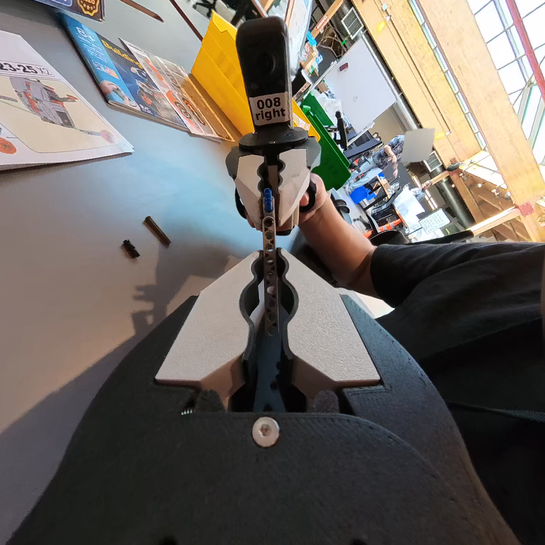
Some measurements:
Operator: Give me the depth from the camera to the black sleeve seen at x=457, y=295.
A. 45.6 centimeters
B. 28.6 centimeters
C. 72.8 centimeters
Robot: B.
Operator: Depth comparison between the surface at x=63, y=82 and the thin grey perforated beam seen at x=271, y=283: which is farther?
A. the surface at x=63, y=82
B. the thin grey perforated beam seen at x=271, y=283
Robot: A.
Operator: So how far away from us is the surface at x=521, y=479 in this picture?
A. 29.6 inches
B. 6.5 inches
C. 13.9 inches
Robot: B.
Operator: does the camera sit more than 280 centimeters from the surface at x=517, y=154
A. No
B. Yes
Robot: B.
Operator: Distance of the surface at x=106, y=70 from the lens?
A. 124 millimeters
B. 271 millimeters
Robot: B.
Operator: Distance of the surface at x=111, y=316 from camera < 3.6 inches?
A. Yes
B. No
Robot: B.
